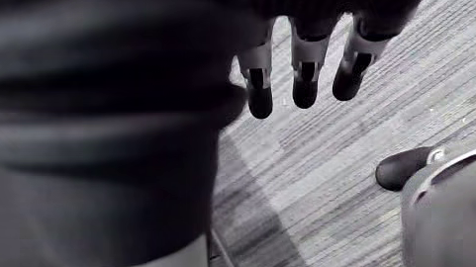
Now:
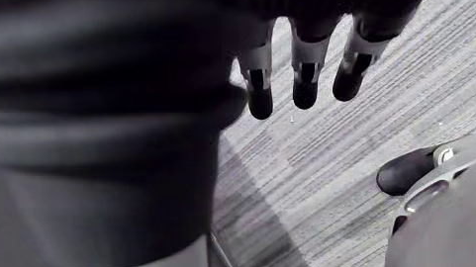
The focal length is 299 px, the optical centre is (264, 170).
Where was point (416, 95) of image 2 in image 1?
[408, 81]
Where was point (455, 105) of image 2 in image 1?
[447, 91]
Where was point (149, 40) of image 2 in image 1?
on the gripper
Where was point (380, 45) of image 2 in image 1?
on the gripper
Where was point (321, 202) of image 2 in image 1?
[311, 185]
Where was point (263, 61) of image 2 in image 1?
on the gripper
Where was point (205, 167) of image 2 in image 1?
on the gripper
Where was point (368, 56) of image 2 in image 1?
on the gripper
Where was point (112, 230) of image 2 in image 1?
on the gripper
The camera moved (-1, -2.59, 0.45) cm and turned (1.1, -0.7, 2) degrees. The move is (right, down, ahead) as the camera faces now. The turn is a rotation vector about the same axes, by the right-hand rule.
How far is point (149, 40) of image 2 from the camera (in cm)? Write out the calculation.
Same point in image 1: it moves with the camera, so can't triangulate
Depth ≈ 4.3 cm
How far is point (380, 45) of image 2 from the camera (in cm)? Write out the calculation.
Same point in image 1: it moves with the camera, so can't triangulate
Depth ≈ 12.4 cm
